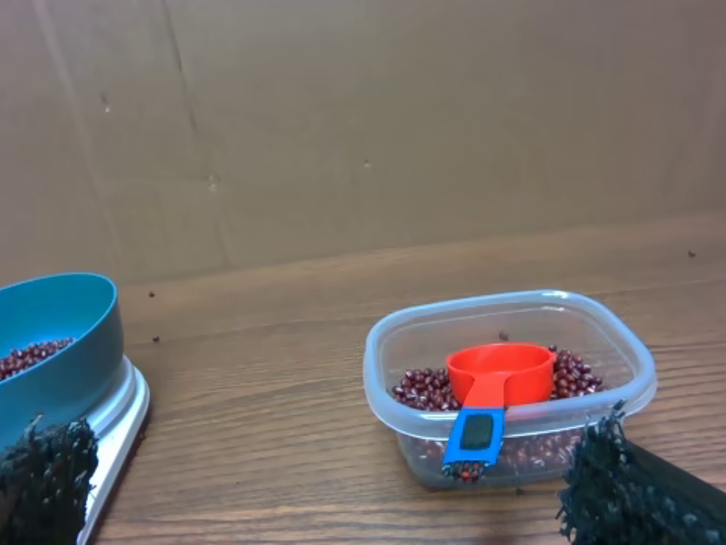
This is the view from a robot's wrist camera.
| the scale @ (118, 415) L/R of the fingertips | left |
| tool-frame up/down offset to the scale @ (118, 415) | down 175 mm |
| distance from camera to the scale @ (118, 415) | 360 mm |
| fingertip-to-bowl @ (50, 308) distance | 415 mm |
